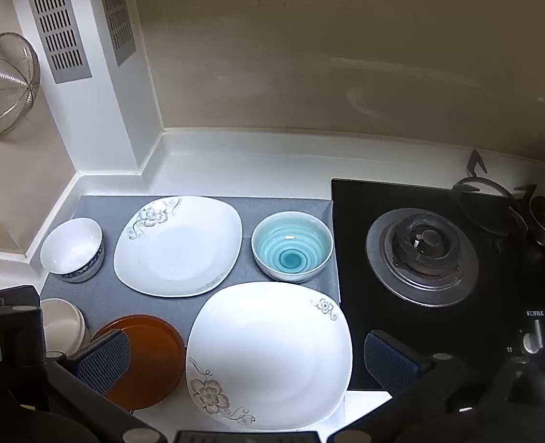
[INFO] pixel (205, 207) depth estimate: 60.5 centimetres.
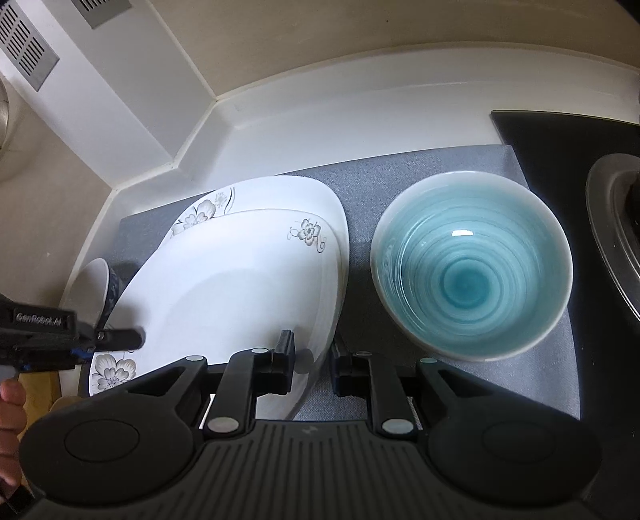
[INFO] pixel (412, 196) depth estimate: 17.1 centimetres.
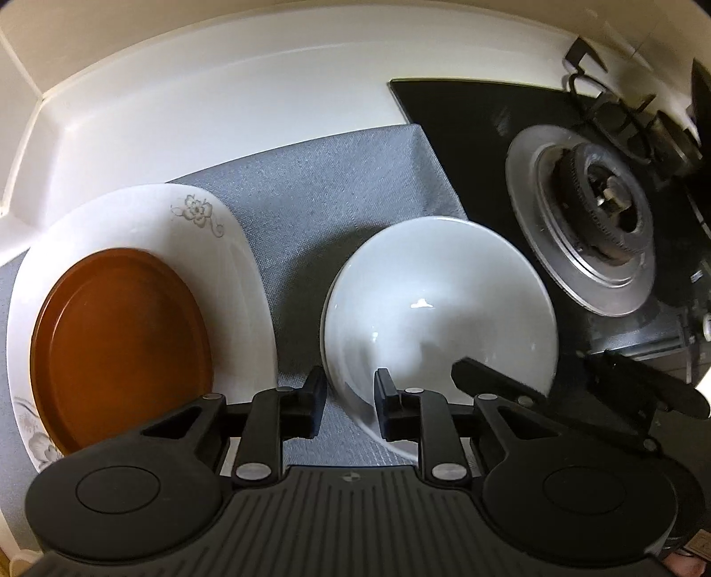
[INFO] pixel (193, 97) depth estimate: 24.4 centimetres.
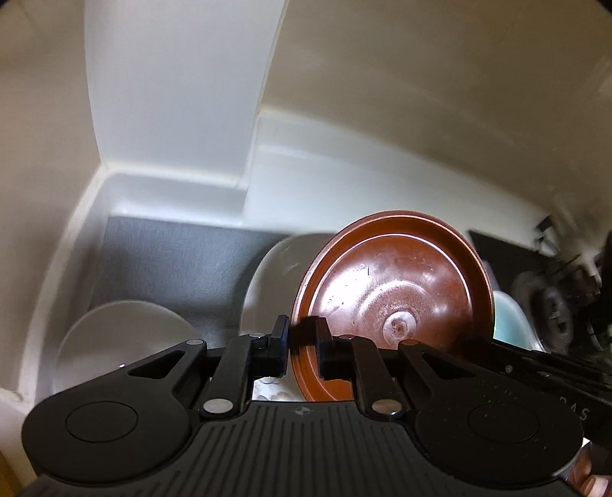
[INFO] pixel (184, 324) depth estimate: 16.8 centimetres.
